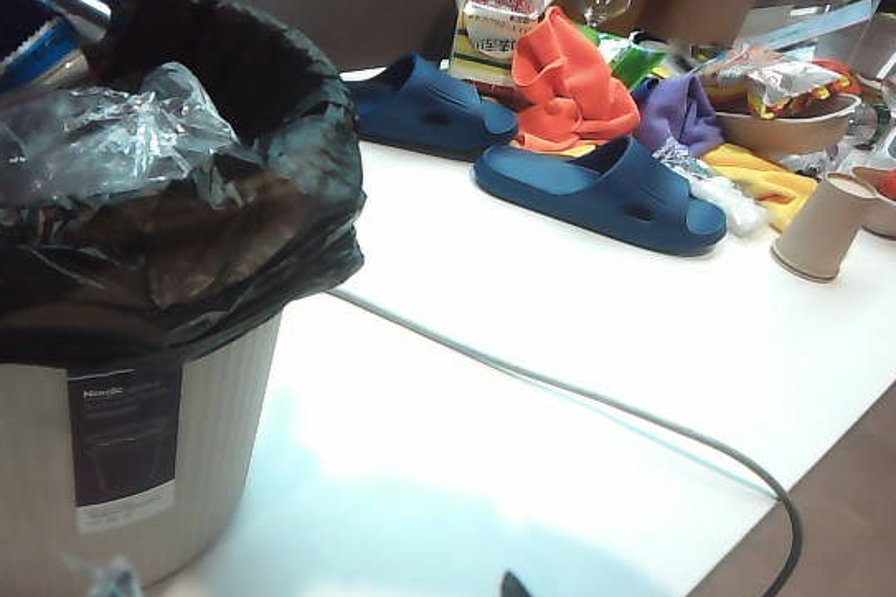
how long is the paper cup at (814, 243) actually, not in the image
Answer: 11.5 centimeters
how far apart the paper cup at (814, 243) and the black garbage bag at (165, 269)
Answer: 78.7 centimeters
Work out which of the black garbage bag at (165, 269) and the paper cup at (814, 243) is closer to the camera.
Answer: the black garbage bag
